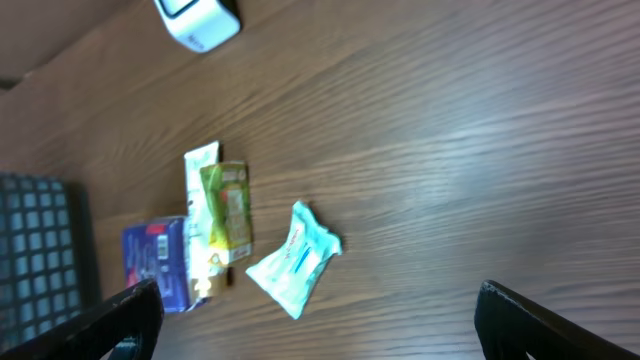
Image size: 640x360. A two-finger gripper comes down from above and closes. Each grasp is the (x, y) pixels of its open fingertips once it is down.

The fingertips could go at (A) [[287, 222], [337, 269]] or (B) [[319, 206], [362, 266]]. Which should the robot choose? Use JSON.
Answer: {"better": "A", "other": "slips"}

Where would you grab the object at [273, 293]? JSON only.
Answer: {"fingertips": [[279, 239], [324, 286]]}

